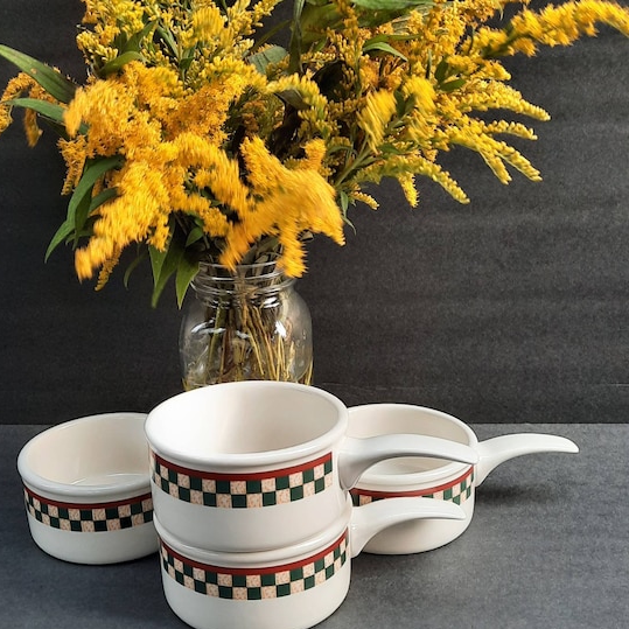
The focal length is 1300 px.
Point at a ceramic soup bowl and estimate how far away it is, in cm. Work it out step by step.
Pixel: (261, 463)
Edge pixels: (152, 473), (467, 445)
Apparent span = √((467 - 152)² + (473 - 445)²) = 316 px
Real span ≈ 18.7 cm
Distance from the camera = focal length · real span / apparent span = 1300 · 18.7 / 316 = 76.9 cm
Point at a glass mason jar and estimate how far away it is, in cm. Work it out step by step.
Pixel: (245, 327)
Edge pixels: (182, 326), (310, 329)
Apparent span = √((310 - 182)² + (329 - 326)²) = 128 px
Real span ≈ 8.7 cm
Distance from the camera = focal length · real span / apparent span = 1300 · 8.7 / 128 = 88.4 cm
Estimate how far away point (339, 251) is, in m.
1.048
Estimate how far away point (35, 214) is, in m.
1.053
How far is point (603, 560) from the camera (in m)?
0.843
